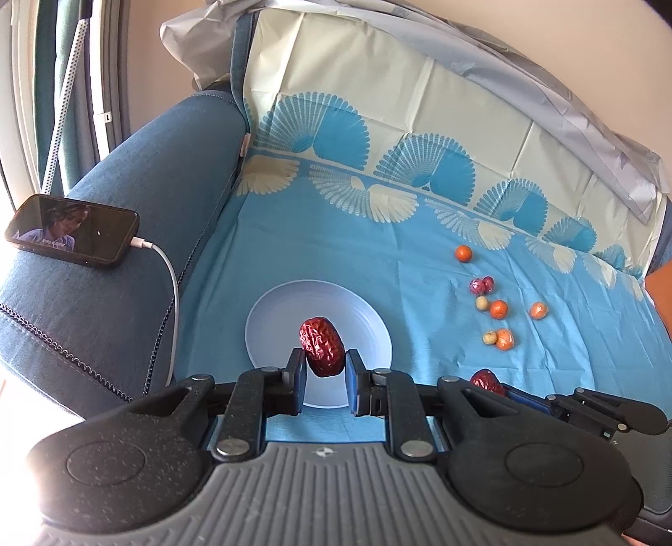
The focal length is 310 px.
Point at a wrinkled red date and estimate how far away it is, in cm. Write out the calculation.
Location: (320, 340)
Edges: (312, 317), (333, 375)
Size in the image = sqrt((333 - 312)**2 + (375 - 317)**2) = 62 px
Real size ~ 3.1 cm
Distance = focal length * real size / size in the image = 310 * 3.1 / 62 = 15.5 cm
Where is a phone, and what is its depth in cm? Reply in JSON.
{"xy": [68, 230], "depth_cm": 23.3}
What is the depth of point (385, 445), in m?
0.06
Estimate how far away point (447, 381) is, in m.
0.10
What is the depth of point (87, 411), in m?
0.19
